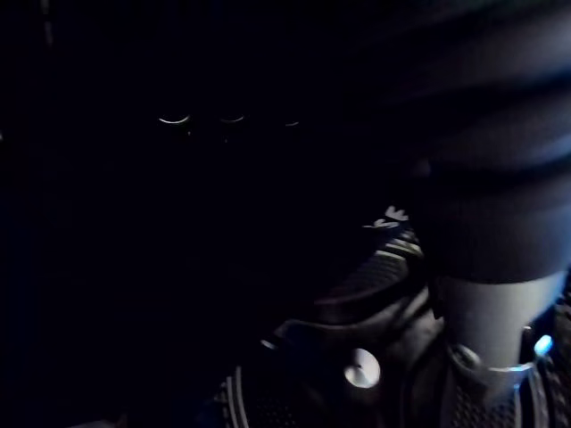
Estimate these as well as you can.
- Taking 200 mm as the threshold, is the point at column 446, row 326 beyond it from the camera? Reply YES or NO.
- NO
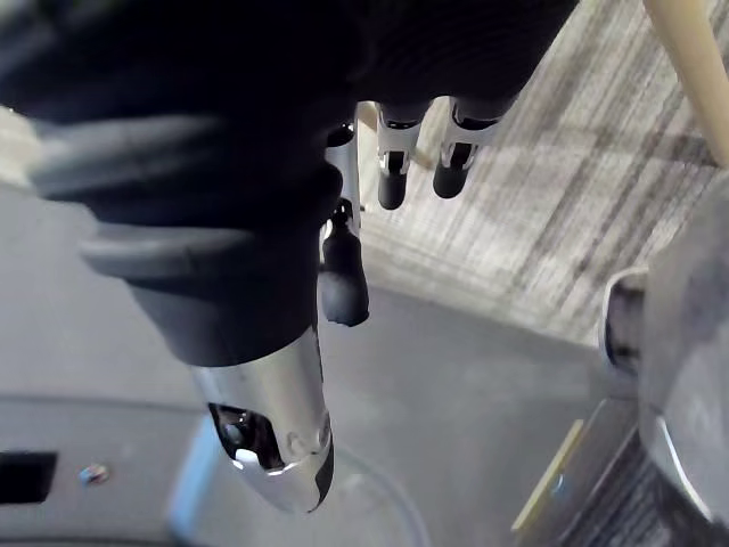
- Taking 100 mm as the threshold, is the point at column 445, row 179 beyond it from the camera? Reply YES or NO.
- YES
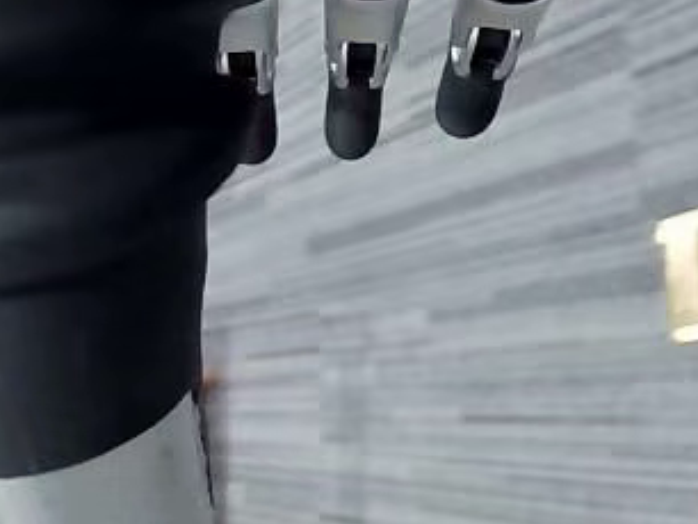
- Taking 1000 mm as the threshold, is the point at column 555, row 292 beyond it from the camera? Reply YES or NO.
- NO
